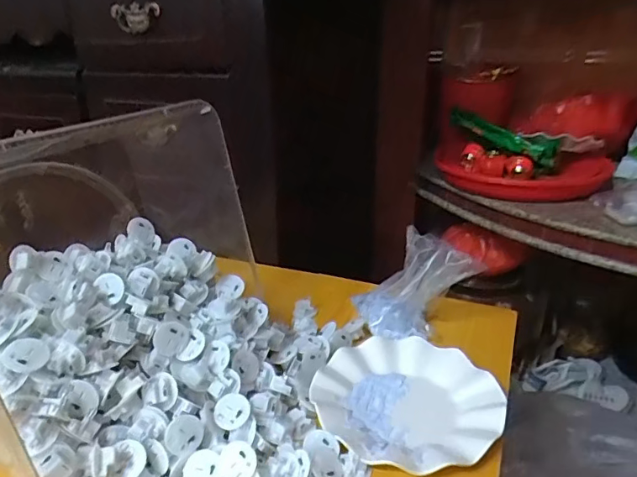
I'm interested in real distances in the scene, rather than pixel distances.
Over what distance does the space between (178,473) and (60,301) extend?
0.191 metres

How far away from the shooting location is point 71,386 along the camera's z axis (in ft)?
1.337

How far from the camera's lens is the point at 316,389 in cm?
50.1

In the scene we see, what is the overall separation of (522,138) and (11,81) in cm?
103.7

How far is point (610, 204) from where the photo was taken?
0.864 m

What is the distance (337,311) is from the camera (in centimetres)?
83.1

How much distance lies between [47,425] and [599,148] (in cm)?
105.7

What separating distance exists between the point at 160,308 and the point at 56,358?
11.6 cm

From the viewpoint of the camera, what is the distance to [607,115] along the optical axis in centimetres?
106.3

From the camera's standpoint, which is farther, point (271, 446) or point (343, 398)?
point (343, 398)

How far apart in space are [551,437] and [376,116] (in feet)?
2.427

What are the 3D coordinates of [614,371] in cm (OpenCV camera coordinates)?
(77.1, 34.7, 127.3)

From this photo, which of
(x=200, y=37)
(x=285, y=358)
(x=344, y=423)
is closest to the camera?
(x=344, y=423)

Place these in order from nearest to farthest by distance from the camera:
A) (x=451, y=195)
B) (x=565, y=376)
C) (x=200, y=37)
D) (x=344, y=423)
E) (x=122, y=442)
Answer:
(x=122, y=442)
(x=344, y=423)
(x=200, y=37)
(x=451, y=195)
(x=565, y=376)

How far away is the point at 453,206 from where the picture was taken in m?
1.057

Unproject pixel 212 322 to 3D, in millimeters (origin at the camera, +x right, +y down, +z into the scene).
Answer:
(-114, 90, 523)

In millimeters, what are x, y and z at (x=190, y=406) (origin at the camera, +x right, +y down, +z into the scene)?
(-114, 149, 436)

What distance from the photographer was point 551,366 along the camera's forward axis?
1.201 metres

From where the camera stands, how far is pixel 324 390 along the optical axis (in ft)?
1.650

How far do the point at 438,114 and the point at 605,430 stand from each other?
652mm

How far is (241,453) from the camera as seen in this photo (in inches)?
16.03

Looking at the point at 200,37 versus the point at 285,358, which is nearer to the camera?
the point at 285,358

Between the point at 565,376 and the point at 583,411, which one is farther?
the point at 565,376
